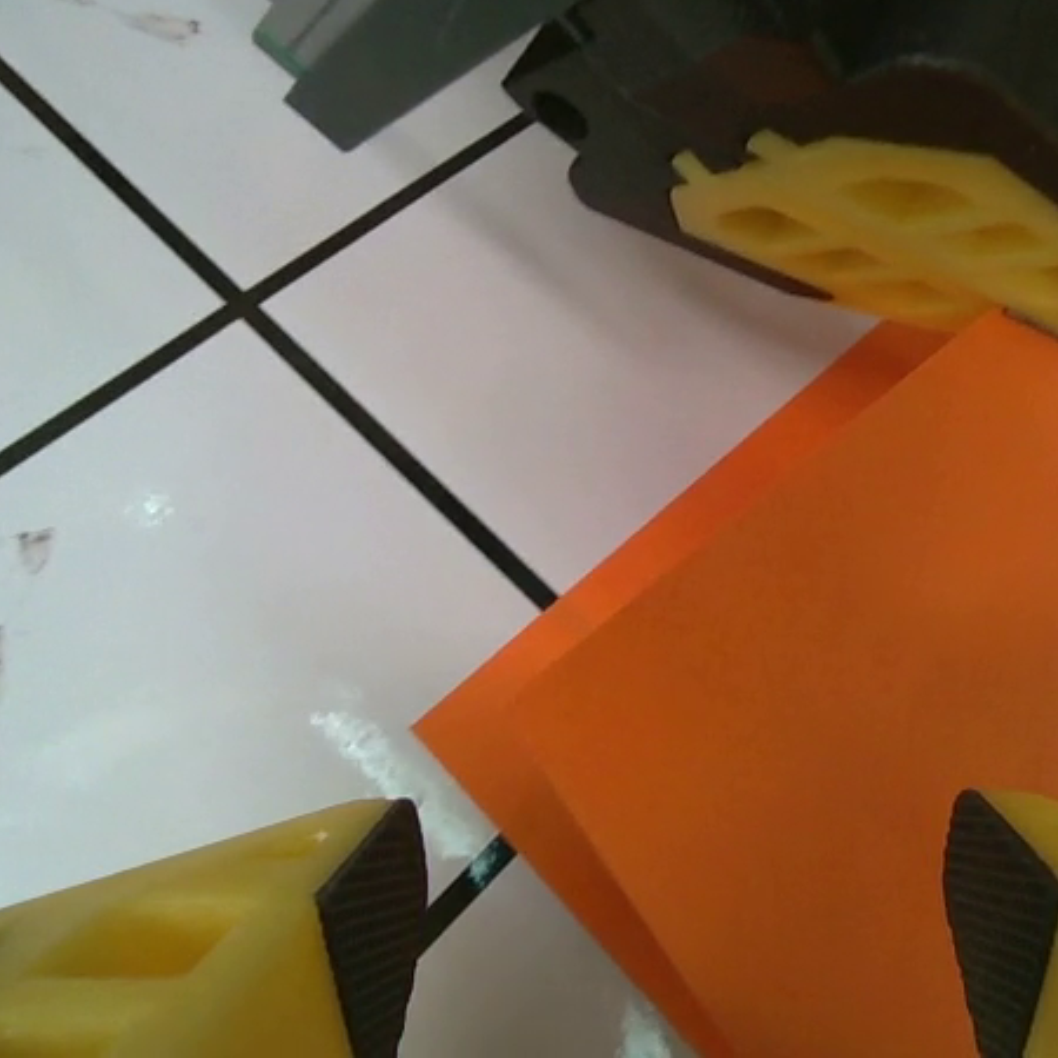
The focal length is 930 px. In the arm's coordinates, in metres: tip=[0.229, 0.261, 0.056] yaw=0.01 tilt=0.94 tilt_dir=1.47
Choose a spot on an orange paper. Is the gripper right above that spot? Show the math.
Orange paper: at (852, 668)
Where the gripper would land: (643, 884)
Gap right in the image ≈ 0.018 m
Gap up in the image ≈ 0.018 m
Image right, in the arm's axes = (cos(yaw), sin(yaw)) = (cos(0.01), sin(0.01)) = (1.000, 0.010)
Image up, in the arm's axes = (-sin(yaw), cos(yaw)) = (-0.010, 1.000)
Move = gap right * image right + gap up * image up = 0.018 * (1.000, 0.010) + 0.018 * (-0.010, 1.000) = (0.018, 0.018) m
Goal = tip + move = (0.229, 0.261) + (0.018, 0.018) = (0.247, 0.279) m
Length of the move = sqrt(0.018^2 + 0.018^2) = 0.025 m
Lined up (within 0.02 m)? 0.025 >= 0.02, so no
